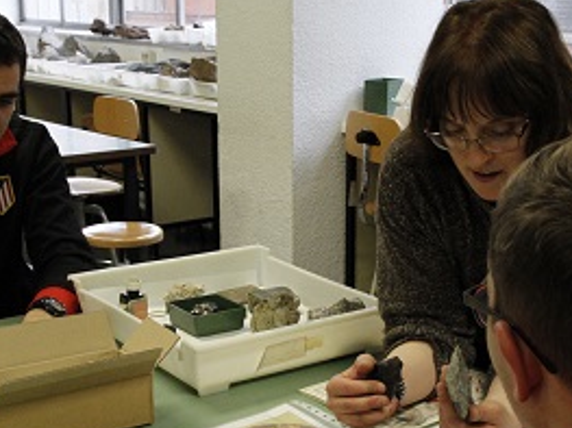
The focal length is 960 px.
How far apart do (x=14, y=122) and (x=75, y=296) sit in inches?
20.2

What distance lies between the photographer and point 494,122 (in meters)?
1.55

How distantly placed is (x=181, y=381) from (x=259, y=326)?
19 centimetres

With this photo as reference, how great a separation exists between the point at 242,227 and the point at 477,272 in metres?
2.36

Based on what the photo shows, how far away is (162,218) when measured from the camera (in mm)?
5141

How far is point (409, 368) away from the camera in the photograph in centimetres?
150

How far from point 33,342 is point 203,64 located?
3420 millimetres

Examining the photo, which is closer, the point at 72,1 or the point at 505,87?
the point at 505,87

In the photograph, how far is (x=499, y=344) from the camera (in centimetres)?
85

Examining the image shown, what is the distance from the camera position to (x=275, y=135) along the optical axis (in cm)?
381

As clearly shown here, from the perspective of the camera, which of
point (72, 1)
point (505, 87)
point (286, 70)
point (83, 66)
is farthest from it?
point (72, 1)

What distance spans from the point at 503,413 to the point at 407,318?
1.18ft

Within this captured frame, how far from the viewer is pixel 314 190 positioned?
381 cm

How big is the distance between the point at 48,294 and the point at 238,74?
2.16 meters

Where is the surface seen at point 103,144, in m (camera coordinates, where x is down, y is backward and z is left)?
(-0.27, -3.97, 0.73)

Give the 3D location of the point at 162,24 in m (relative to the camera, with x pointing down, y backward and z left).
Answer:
(-1.20, -6.37, 0.79)

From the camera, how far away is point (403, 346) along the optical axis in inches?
61.7

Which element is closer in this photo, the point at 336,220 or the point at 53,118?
the point at 336,220

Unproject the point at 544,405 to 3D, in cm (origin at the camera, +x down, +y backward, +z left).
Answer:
(17, -84, -23)

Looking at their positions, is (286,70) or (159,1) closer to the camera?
(286,70)

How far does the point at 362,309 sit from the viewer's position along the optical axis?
1.74m

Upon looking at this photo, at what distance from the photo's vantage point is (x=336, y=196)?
3.87 meters

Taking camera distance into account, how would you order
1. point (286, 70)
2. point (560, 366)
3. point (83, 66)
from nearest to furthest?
point (560, 366)
point (286, 70)
point (83, 66)
